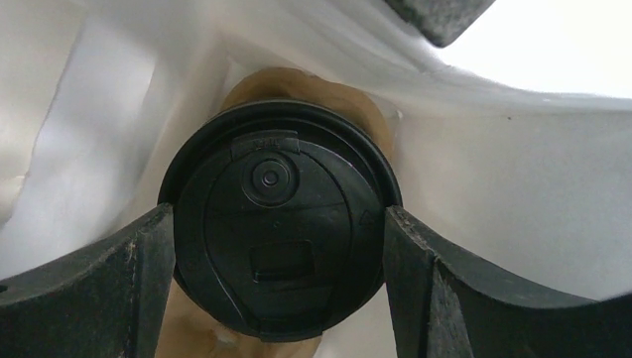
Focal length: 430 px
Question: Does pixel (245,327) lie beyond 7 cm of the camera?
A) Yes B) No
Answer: A) Yes

